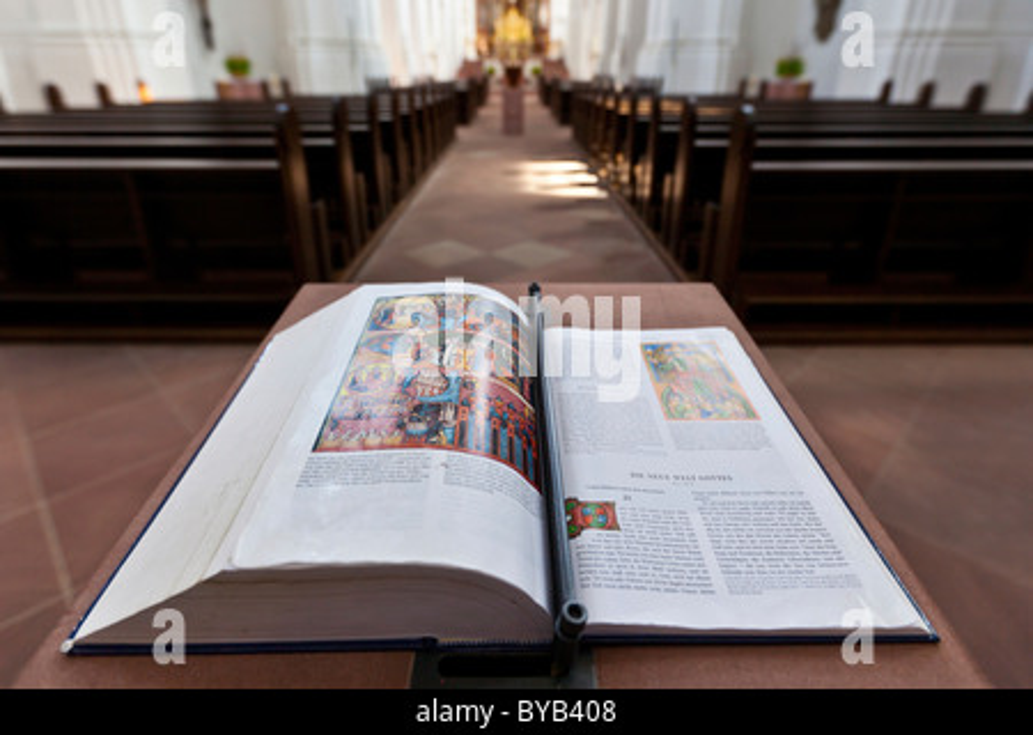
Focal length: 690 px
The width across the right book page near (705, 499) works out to 18.6 centimetres.
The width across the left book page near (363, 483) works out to 20.9 centimetres.
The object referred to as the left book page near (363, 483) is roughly 30.5 centimetres long.
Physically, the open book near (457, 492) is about 40.8 centimetres in length.
